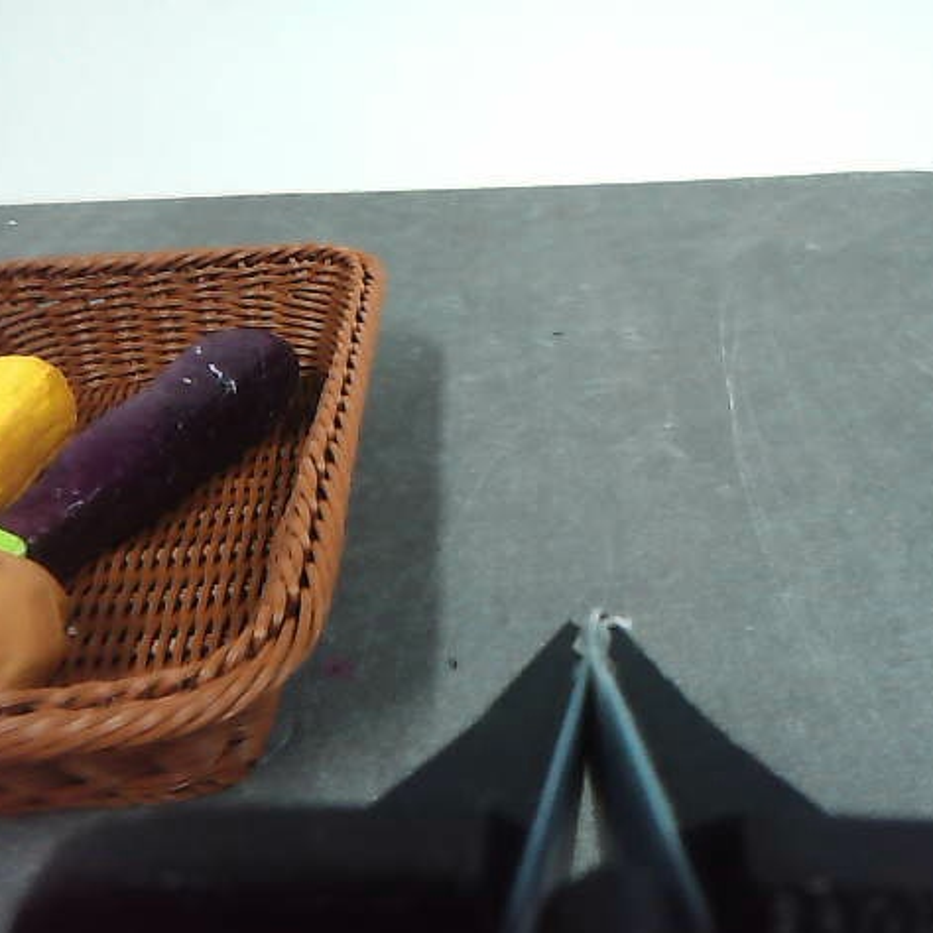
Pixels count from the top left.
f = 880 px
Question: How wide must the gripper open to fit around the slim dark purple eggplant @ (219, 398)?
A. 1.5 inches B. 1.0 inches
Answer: A

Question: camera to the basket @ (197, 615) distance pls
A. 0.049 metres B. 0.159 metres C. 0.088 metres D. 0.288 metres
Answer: D

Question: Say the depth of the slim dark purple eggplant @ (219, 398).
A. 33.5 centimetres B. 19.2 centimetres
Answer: A

